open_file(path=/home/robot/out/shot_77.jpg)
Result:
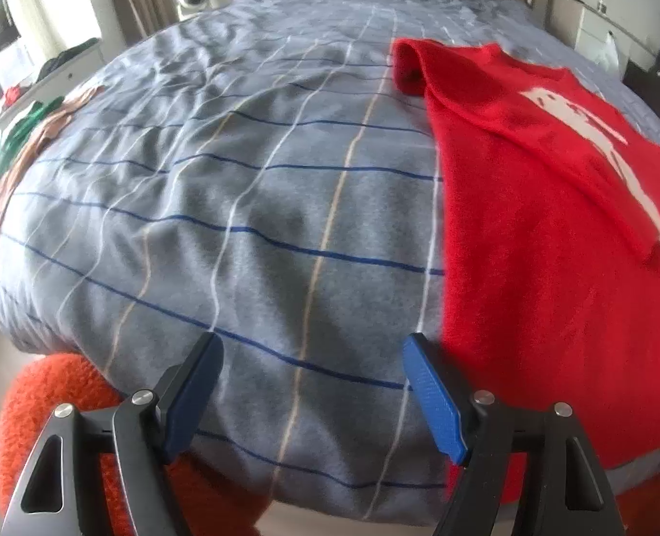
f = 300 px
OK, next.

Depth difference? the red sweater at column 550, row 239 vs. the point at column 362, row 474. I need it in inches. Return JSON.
{"value_in": 0.9}

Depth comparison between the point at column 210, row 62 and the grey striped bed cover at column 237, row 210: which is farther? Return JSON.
{"value": "point at column 210, row 62"}

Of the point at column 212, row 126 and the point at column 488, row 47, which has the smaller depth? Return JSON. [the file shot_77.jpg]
{"value": "point at column 212, row 126"}

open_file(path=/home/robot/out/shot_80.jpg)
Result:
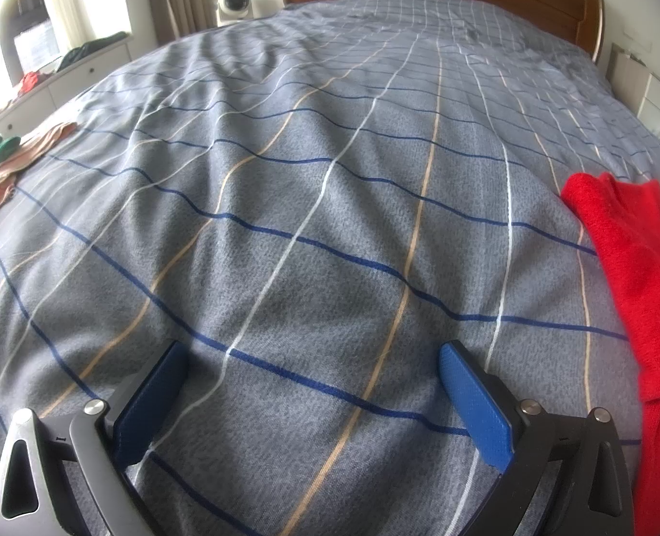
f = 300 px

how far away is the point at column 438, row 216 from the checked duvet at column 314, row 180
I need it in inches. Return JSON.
{"value_in": 2.5}

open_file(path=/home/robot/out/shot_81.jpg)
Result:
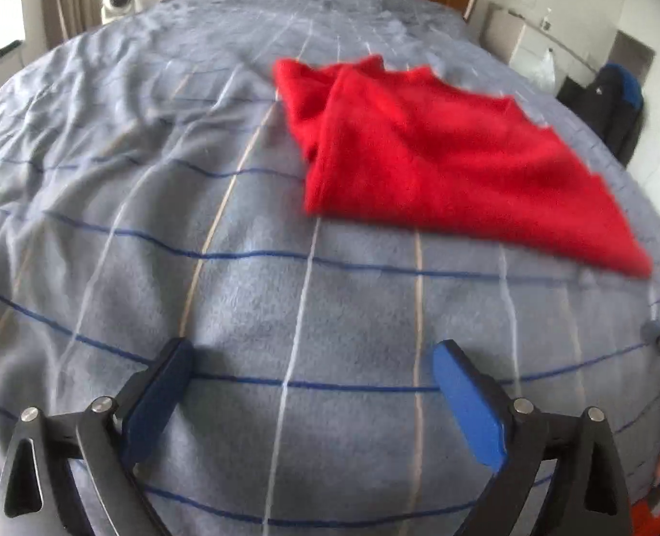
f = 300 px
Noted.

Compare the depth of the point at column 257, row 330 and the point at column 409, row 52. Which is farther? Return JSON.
{"value": "point at column 409, row 52"}

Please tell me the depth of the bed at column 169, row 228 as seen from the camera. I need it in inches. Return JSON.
{"value_in": 4.3}

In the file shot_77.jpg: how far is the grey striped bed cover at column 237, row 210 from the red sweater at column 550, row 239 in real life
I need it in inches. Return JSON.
{"value_in": 6.7}

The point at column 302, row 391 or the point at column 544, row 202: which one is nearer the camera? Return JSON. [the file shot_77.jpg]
{"value": "point at column 302, row 391"}

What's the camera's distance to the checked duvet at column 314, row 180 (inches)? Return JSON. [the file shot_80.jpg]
{"value_in": 5.8}

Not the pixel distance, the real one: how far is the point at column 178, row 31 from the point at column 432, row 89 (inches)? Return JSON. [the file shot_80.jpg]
{"value_in": 81.5}

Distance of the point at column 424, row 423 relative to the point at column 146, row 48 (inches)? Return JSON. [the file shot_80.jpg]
{"value_in": 89.2}

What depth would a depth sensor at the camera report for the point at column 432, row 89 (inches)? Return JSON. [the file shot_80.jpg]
{"value_in": 9.6}

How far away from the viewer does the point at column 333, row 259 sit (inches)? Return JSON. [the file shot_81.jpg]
{"value_in": 4.7}

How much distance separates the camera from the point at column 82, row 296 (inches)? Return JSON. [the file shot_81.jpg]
{"value_in": 3.2}

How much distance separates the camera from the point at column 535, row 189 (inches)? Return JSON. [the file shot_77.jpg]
{"value_in": 5.6}

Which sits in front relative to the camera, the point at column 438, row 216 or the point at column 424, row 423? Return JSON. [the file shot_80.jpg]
{"value": "point at column 424, row 423"}

